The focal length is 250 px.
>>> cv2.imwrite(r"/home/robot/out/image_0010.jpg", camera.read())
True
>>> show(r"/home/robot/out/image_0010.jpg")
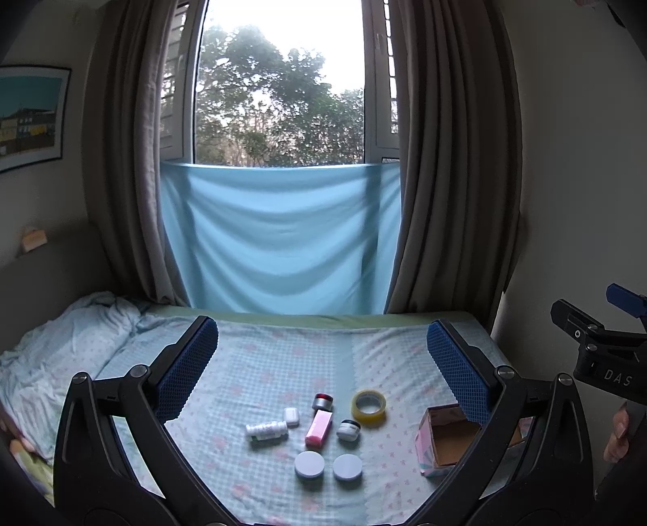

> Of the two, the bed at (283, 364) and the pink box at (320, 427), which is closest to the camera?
The pink box
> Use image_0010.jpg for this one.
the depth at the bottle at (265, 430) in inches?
19.5 inches
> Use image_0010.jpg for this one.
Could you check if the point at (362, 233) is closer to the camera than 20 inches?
Nope
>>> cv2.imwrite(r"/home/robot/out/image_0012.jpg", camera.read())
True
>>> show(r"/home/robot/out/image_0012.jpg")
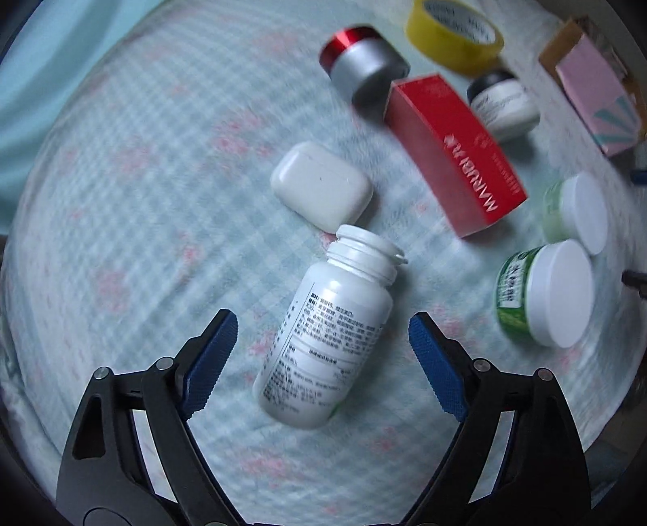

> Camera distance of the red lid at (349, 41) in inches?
4.8 inches
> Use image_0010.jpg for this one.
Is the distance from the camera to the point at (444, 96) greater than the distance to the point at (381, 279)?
Nope
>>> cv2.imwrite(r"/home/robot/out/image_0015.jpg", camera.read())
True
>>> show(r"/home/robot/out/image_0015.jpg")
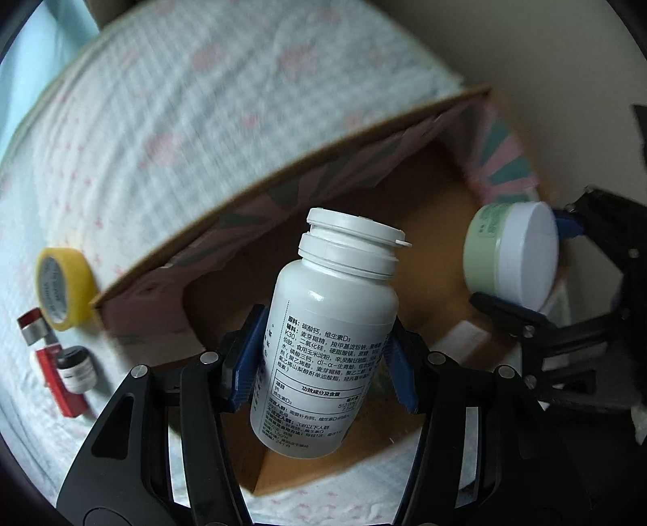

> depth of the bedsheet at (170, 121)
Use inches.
7.8 inches
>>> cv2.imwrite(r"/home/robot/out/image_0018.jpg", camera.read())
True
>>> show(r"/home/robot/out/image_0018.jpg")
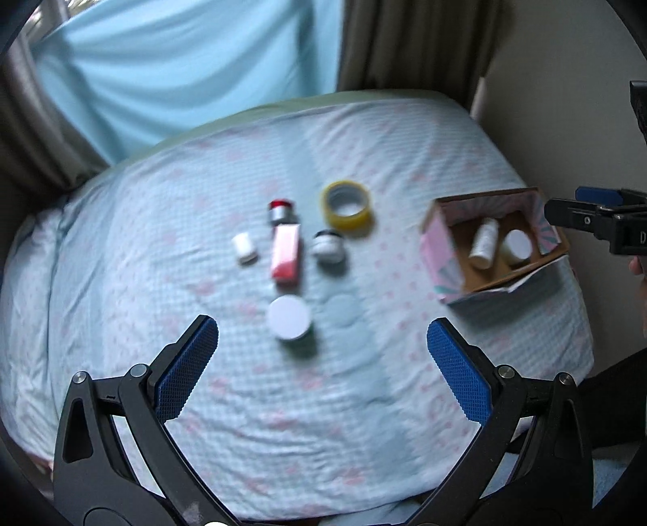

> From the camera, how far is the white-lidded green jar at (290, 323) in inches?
14.4 inches
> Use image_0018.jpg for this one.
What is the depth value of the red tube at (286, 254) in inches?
17.0 inches
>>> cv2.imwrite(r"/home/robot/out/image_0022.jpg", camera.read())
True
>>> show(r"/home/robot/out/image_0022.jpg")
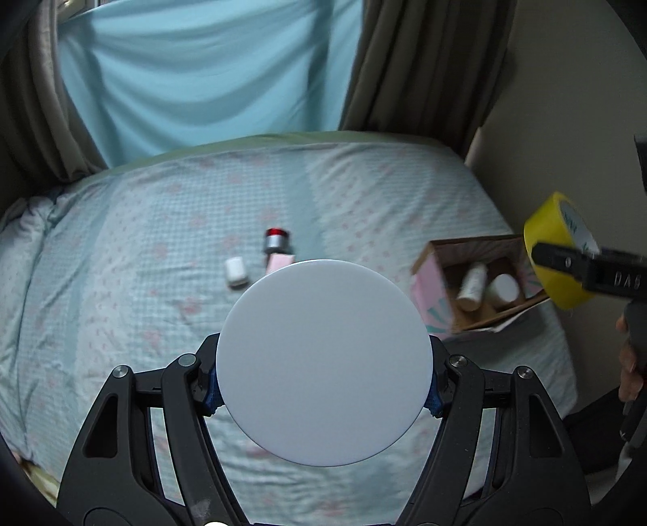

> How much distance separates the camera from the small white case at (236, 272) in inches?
17.7 inches
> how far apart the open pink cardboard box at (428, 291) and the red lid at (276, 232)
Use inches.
12.0 inches
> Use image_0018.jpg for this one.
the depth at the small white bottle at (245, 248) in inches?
18.2 inches
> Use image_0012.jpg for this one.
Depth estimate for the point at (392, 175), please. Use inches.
6.1 inches
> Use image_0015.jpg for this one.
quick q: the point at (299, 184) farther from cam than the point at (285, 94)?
Nope
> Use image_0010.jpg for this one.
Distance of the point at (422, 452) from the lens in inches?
16.5 inches
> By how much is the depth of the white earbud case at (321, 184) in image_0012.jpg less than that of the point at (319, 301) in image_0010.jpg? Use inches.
44.2 inches
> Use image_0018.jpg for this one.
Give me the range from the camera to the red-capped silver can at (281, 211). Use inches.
18.3 inches
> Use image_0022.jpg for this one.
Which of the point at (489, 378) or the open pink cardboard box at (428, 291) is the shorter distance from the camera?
The point at (489, 378)
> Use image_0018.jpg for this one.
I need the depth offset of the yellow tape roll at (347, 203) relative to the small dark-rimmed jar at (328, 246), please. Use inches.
3.5 inches
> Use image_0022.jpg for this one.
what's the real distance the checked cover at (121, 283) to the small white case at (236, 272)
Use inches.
11.1 inches
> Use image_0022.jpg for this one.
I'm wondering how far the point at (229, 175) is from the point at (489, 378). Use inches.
26.7 inches
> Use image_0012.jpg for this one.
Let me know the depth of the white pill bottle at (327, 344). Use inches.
4.3 inches
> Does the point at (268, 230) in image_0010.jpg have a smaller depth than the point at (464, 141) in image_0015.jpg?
Nope
